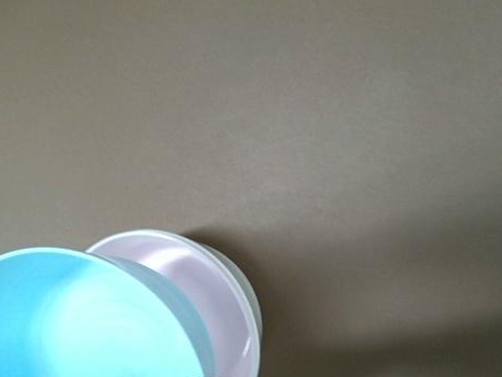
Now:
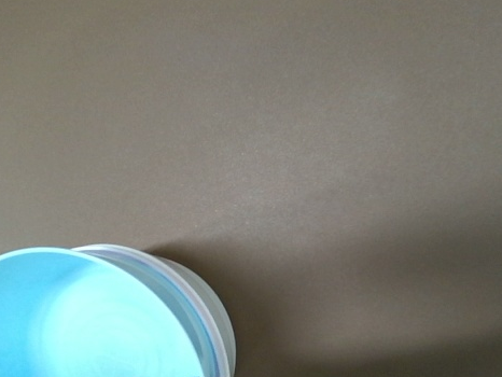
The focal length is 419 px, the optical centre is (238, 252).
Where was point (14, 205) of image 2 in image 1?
[58, 197]
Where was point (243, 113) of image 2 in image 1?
[264, 108]
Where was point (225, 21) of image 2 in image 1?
[246, 24]
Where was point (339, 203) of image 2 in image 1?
[353, 186]
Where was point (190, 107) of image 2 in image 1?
[215, 104]
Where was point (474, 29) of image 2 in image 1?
[473, 25]
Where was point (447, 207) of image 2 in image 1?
[451, 187]
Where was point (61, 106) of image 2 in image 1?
[98, 106]
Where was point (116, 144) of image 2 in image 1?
[149, 140]
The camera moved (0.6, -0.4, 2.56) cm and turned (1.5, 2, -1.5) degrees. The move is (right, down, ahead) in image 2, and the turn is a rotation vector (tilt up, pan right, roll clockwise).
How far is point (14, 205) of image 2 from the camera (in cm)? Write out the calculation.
Match in image 1: (58, 197)
Lens distortion: small
Without the rotation = (58, 197) rotated by (-1.5, -2, 1.5) degrees = (42, 202)
Shift in x = 42 - 14 = 28 px
Pixels from centre = 42 - 238 = -196 px
Depth = (focal length · move right - pixels from centre · move ahead) / shift = (419 · 0.6 - (-196) · 2.56) / 28 = (251.4 - (-501.76)) / 28 = 753.16 / 28 = 26.9 cm
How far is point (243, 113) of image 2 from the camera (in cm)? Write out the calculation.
Match in image 1: (264, 108)
Lens distortion: small
Without the rotation = (264, 108) rotated by (-1.5, -2, 1.5) degrees = (253, 121)
Shift in x = 253 - 243 = 10 px
Pixels from centre = 253 - 238 = 15 px
Depth = (focal length · move right - pixels from centre · move ahead) / shift = (419 · 0.6 - 15 · 2.56) / 10 = (251.4 - 38.4) / 10 = 213 / 10 = 21.3 cm
